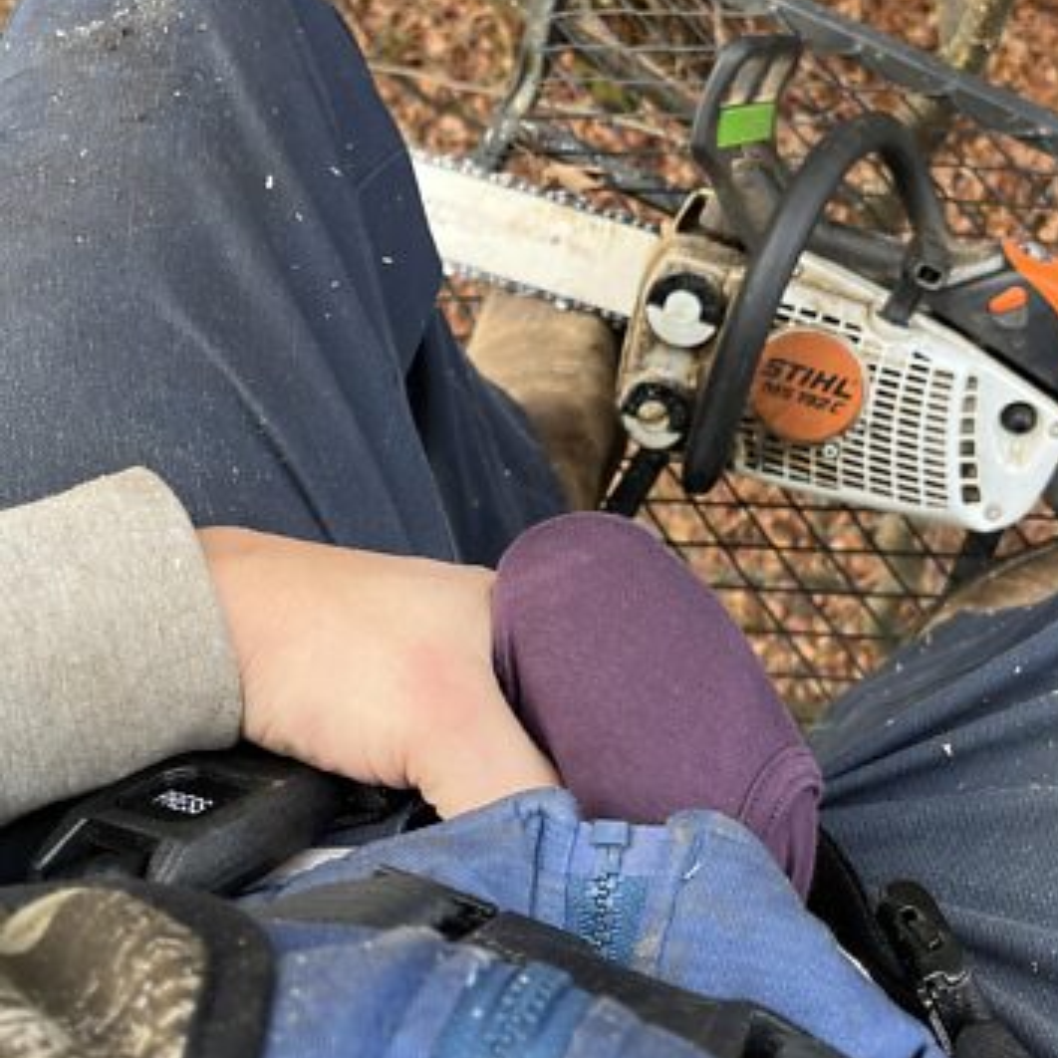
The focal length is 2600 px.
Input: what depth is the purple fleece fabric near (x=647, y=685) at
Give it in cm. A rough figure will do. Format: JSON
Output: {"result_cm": 67}
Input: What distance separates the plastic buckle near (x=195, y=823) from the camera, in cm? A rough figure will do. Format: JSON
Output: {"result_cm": 64}
